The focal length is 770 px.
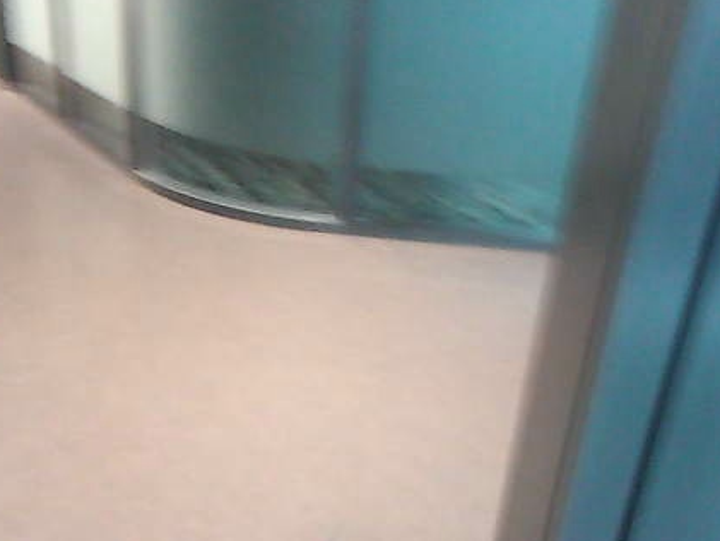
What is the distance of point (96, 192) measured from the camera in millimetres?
2949

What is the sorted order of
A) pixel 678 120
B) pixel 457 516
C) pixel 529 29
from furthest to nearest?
1. pixel 529 29
2. pixel 457 516
3. pixel 678 120

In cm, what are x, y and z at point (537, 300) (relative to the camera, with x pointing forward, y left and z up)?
(240.9, -56.1, -9.4)

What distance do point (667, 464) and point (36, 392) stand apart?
1.737 meters

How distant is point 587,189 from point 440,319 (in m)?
1.970

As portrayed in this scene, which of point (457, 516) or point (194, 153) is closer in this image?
point (457, 516)

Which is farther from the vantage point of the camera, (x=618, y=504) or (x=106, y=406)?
(x=106, y=406)

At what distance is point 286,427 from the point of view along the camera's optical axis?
1.733 metres

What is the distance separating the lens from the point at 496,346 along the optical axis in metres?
2.131

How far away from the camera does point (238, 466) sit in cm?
160.8

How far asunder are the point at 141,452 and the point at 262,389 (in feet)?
1.081

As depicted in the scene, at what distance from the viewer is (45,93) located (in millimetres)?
3582

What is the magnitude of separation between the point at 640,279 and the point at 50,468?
1537 millimetres

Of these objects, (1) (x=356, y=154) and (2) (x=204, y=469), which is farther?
(1) (x=356, y=154)

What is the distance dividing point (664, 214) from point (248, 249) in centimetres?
240.9

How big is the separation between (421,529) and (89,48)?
7.991ft

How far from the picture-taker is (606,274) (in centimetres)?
26.6

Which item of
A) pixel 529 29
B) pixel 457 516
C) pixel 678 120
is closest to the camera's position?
pixel 678 120

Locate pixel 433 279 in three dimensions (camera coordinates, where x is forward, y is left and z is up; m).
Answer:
(2.489, -0.237, -0.030)

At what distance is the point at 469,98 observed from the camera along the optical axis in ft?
8.572

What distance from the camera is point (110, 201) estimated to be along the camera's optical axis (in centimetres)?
287.2

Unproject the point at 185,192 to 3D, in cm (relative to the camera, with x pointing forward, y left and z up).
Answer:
(291.2, 63.2, 28.3)

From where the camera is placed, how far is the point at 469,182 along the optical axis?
108.29 inches
